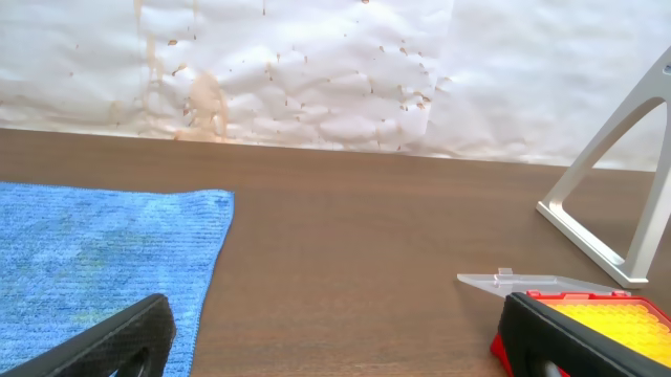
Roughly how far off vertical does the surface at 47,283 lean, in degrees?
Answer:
89°
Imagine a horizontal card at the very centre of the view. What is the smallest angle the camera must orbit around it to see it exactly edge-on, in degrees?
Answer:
29°
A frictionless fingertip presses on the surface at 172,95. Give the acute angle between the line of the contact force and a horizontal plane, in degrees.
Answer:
2°
